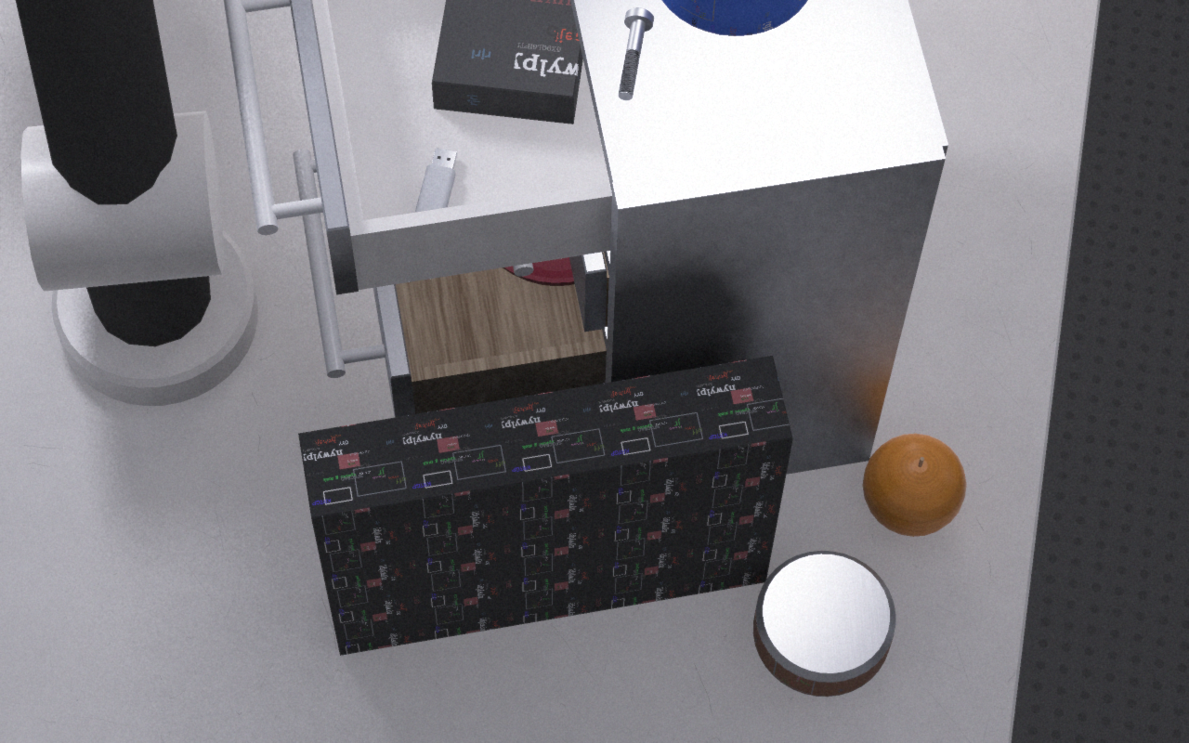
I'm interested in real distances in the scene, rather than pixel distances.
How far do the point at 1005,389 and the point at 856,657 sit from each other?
22.6 cm

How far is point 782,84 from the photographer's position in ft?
4.585

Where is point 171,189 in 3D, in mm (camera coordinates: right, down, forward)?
(-246, -106, 1570)

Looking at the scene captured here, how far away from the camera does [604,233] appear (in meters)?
1.437

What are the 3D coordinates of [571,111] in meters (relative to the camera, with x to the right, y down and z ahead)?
(-0.012, -0.142, 1.474)

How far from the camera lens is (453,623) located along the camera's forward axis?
1.641 metres

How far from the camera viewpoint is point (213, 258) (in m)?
1.593

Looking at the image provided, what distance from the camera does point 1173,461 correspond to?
260.8 cm

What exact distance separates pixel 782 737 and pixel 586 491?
238 mm

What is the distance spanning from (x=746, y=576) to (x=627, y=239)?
0.340 metres

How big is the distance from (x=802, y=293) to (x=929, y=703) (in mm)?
306

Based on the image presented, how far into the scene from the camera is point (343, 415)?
1.726 metres

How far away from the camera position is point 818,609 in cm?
163.4

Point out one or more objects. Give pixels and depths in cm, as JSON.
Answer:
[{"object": "can", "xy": [824, 623], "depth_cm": 163.0}, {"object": "USB stick", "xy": [437, 181], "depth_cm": 145.9}]

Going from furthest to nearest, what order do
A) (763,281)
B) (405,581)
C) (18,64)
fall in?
(18,64) > (405,581) > (763,281)

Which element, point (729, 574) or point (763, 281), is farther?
point (729, 574)

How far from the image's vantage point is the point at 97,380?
170.9 centimetres
